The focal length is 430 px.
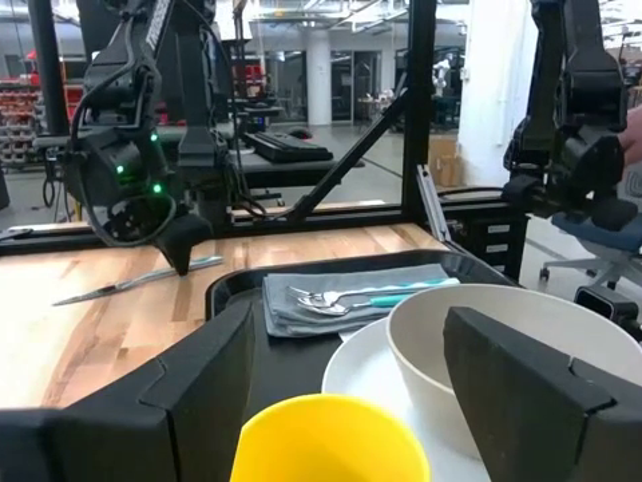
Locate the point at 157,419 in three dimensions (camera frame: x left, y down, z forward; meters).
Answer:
(0.021, 0.023, 0.054)

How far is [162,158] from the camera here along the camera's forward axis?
513mm

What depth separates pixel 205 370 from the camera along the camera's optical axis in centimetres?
7.0

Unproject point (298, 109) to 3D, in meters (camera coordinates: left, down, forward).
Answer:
(0.253, -1.473, 4.859)

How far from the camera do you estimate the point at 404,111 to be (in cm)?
77.2

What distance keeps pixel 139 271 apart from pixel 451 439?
1.635ft

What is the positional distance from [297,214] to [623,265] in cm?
204.8

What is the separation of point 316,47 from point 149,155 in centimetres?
463.4

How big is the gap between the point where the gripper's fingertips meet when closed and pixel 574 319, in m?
0.311

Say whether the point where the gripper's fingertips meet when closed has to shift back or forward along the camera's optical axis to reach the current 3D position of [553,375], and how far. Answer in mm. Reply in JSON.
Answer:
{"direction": "back", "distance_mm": 41}

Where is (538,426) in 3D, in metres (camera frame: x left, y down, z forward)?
(-0.035, 0.030, 0.069)

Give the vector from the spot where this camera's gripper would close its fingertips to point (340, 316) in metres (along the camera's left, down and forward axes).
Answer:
(-0.013, 0.062, 0.360)

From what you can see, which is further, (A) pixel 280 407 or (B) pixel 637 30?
(B) pixel 637 30

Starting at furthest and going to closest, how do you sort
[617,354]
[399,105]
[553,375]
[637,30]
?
[637,30]
[399,105]
[617,354]
[553,375]

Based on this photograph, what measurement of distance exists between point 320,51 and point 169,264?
4556 mm

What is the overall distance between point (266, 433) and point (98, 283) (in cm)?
46.9

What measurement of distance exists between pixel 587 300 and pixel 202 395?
449 mm

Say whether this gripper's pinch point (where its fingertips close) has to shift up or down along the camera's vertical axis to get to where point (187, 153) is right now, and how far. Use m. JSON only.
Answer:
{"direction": "up", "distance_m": 0.158}

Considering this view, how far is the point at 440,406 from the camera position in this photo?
283 mm

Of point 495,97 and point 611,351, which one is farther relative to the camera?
point 495,97

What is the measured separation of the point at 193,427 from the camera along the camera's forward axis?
6.5cm

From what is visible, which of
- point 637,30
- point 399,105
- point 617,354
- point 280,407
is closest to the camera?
point 280,407

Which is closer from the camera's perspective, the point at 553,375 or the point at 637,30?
the point at 553,375

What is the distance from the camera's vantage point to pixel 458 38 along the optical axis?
14.889 ft

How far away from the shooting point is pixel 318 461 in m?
0.243

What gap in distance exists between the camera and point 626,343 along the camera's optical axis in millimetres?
306

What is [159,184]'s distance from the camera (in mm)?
516
